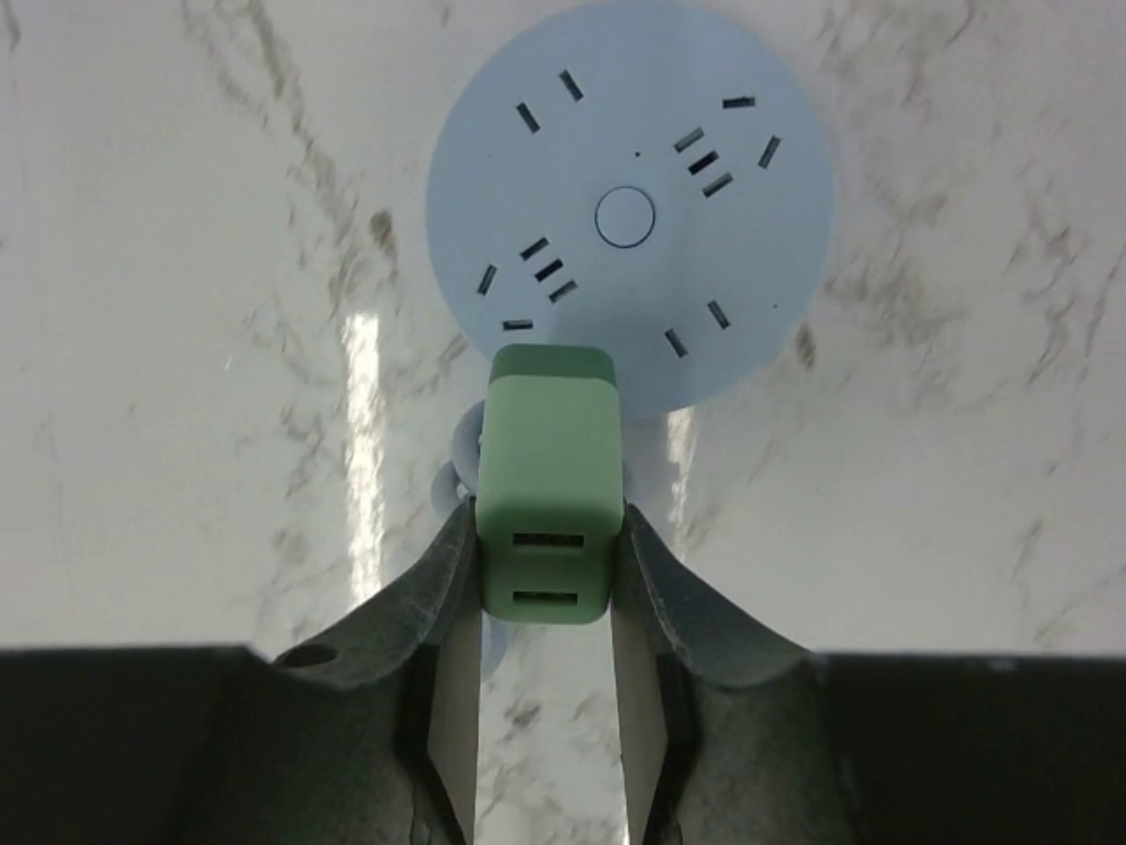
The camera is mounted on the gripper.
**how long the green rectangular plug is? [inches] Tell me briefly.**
Looks like 2.3 inches.

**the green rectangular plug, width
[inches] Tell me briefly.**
Just about 1.0 inches.

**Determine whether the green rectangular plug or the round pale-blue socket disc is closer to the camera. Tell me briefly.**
Looks like the green rectangular plug.

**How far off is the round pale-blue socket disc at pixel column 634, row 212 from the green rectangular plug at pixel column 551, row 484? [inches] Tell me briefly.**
3.6 inches

